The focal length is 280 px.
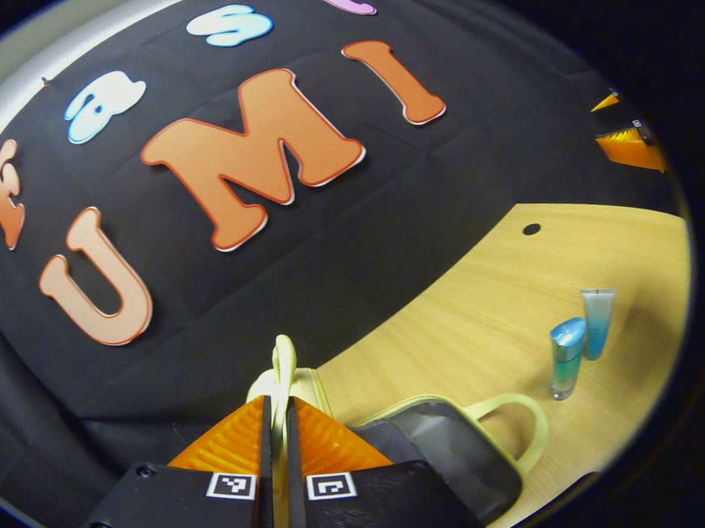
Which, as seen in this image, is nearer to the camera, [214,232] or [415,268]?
[214,232]

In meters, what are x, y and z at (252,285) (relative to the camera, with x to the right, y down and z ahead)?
(-0.208, 0.051, 0.544)

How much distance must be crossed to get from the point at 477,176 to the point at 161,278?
833mm

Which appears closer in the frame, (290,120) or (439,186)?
(290,120)

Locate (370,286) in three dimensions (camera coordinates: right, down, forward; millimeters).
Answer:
(42, 57, 631)

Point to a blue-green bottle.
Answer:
(564, 358)

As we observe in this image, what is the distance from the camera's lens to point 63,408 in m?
0.319

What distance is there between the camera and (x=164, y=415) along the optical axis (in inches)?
19.41

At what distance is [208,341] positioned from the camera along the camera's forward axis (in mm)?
527

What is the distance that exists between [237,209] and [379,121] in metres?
0.413

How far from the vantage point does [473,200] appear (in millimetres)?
699

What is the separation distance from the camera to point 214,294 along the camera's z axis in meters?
0.519

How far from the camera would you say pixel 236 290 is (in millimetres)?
534

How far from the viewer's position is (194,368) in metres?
0.521

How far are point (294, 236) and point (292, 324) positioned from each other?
0.715 feet

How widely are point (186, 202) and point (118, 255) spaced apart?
20.4cm

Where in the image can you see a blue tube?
(597,322)

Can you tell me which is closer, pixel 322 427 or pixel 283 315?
pixel 322 427

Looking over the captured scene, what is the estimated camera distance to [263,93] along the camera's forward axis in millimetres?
473
